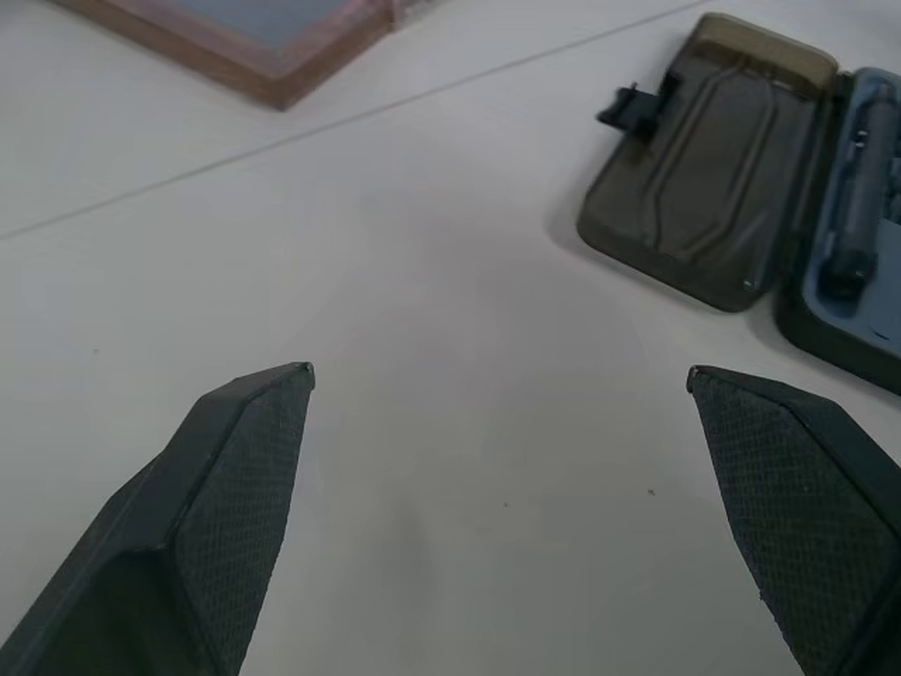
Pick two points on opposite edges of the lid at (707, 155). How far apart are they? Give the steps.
Actual size ≈ 10.4 cm
Endpoints: (601, 114), (807, 194)
Apparent size = sqrt((807 - 601)^2 + (194 - 114)^2) = 221 px
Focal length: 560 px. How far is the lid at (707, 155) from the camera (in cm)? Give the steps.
Distance = focal length * actual size / apparent size = 560 * 10.4 / 221 = 26.4 cm
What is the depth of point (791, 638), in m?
0.07
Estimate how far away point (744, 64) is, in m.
0.31
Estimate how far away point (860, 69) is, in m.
0.29
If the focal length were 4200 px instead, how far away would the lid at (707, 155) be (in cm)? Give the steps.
Distance = focal length * actual size / apparent size = 4200 * 10.4 / 221 = 197.6 cm
